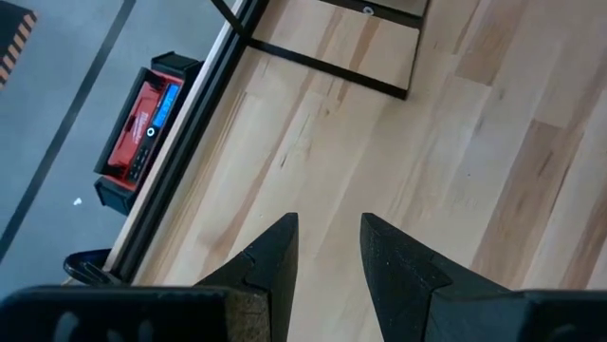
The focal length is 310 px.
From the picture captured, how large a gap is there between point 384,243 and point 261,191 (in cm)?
27.0

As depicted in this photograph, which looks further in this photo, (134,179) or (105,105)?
(105,105)

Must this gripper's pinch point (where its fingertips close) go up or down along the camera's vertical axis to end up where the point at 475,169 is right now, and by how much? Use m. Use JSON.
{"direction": "up", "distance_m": 0.023}

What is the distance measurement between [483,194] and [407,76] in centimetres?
14.2

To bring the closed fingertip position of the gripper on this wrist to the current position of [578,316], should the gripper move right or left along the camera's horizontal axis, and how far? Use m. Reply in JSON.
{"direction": "right", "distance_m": 0.022}

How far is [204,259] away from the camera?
343mm

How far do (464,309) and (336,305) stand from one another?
10.91 inches

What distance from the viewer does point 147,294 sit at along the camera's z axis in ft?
0.113

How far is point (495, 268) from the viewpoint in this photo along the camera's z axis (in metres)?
0.279

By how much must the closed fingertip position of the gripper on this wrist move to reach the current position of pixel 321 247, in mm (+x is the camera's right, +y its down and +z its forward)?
(6, 57, 207)

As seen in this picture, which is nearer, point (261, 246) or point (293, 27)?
point (261, 246)

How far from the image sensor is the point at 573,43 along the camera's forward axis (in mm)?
296

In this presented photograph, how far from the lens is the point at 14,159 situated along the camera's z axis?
1.547m

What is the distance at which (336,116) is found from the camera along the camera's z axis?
33.7cm

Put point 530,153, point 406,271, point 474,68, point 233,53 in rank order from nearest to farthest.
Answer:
point 406,271 < point 530,153 < point 474,68 < point 233,53

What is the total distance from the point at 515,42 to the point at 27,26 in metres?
2.296

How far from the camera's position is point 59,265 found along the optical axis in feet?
4.563

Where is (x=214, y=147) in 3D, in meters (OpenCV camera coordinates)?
(-0.107, -0.031, 0.363)

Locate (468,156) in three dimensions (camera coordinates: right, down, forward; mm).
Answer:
(160, -17, 300)

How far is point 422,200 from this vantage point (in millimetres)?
303

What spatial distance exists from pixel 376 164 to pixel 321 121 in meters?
0.077

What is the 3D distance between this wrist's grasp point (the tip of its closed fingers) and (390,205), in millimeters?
214

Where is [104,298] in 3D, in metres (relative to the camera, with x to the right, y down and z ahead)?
(-0.023, 0.014, 0.034)

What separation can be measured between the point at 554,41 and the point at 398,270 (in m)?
0.354

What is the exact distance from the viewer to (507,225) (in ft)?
0.927

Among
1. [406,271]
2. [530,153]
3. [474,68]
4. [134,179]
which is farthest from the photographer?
[134,179]

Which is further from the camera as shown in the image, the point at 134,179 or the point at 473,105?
the point at 134,179
